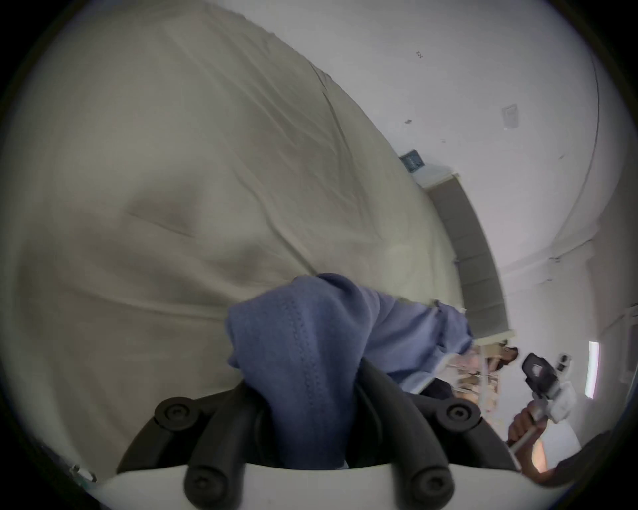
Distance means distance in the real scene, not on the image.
Kindly provide the distance between pixel 180,148 and pixel 237,130. Tell me briefly. -> The distance is about 62 mm.
Kindly provide the distance between pixel 366,211 and pixel 262,203. Tell me briefly. -> The distance is about 187 mm.
Kindly provide the distance between pixel 214,142 and pixel 372,286. Tell me briefly. -> The distance is about 227 mm.
Distance of pixel 214,142 from the lens? Tell me briefly. -> The depth is 119 mm.
Tell me how far into the scene pixel 237,130 sits, measured from the camera. Tell me briefly. -> 140 mm from the camera.
